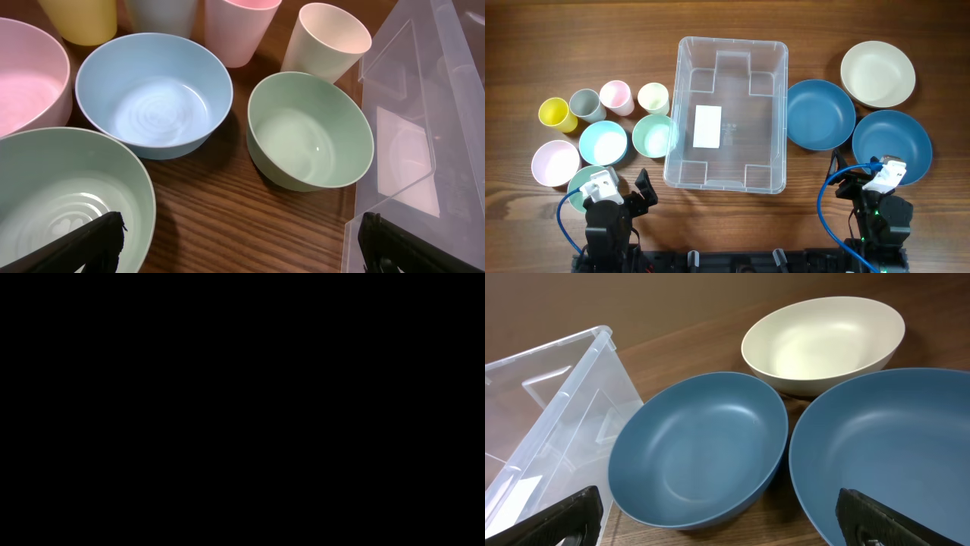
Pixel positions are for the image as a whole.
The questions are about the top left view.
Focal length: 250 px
Question: Should the TCP slide left or right to align with the light blue bowl @ <153, 96>?
Answer: Left.

Question: Approach-axis distance from fingertips to the light blue bowl @ <153, 96>, please. Report lengths in cm.
Answer: Roughly 16.5 centimetres.

